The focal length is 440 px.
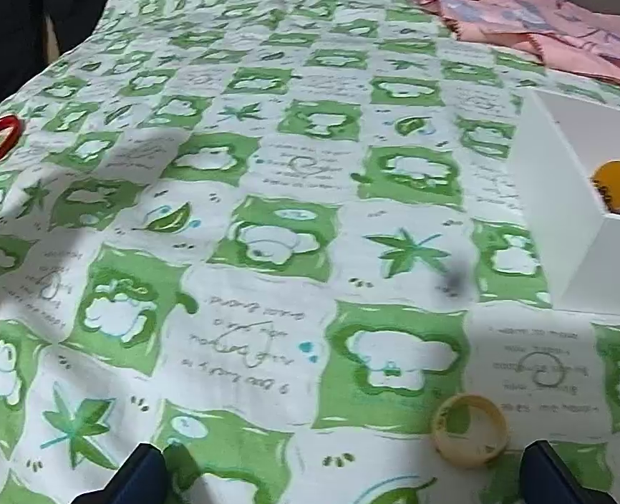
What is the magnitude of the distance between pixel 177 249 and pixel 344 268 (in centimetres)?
6.3

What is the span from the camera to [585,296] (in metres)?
0.134

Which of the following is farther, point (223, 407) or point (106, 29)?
point (106, 29)

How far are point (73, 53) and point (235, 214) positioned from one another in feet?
1.271

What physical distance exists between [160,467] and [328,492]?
45 millimetres

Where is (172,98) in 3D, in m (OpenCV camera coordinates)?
(-0.091, -0.104, 0.273)

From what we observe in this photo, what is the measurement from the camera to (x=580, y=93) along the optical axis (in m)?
0.284

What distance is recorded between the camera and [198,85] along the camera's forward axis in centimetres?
28.3

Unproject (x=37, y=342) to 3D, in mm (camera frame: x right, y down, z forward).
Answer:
(-99, 28, 134)

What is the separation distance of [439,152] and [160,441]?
0.177 m

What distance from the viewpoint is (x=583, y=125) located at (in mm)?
180

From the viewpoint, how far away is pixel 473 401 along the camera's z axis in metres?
0.115

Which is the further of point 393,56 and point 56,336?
point 393,56

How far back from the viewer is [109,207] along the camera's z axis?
18.5 cm

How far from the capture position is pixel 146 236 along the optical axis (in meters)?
0.169

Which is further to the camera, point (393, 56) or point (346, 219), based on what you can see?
point (393, 56)

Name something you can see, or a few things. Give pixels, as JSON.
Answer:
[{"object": "cream ring", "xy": [469, 429]}]

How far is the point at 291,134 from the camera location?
224 millimetres
